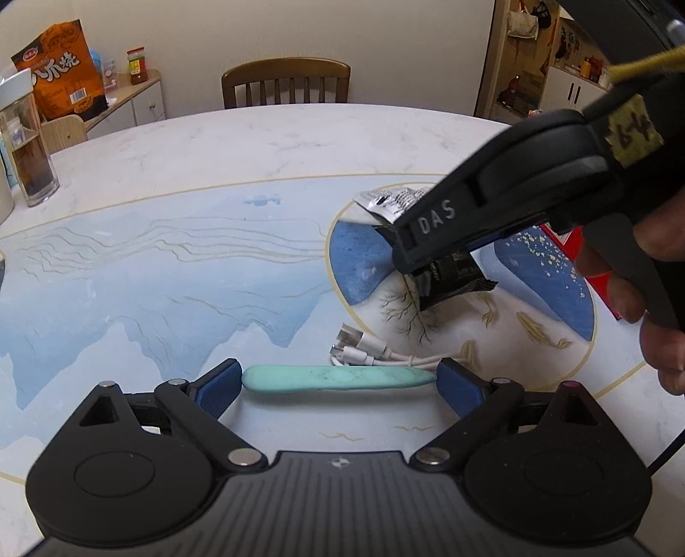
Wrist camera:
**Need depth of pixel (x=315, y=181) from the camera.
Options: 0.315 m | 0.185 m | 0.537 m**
0.315 m

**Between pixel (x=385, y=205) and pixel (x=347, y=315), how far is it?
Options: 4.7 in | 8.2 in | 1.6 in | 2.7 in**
4.7 in

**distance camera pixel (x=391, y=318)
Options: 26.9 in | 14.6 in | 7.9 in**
7.9 in

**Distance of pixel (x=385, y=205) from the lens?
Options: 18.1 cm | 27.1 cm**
27.1 cm

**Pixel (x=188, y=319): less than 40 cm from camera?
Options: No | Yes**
Yes

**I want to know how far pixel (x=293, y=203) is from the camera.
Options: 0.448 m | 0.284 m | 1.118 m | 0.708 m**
0.284 m

